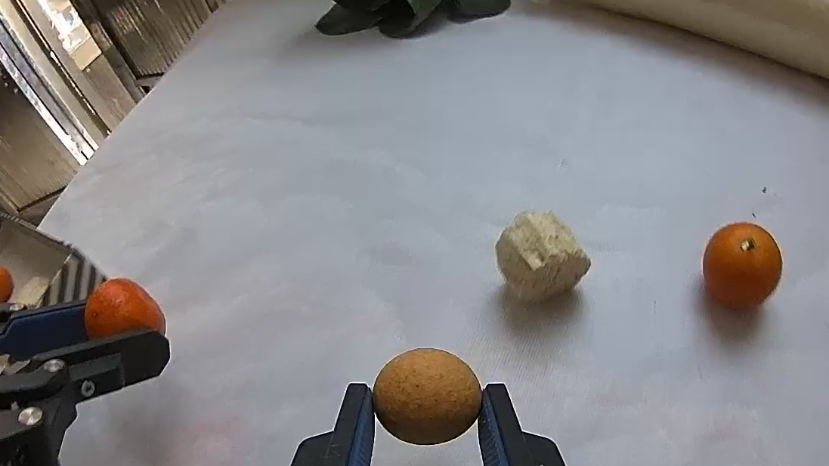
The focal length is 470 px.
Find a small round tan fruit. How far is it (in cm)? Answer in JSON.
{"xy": [427, 404], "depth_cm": 11.0}
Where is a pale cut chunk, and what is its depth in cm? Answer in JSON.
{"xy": [540, 257], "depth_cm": 15.3}
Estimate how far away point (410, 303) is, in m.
0.186
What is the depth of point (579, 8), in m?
0.283
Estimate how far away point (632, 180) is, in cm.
19.4
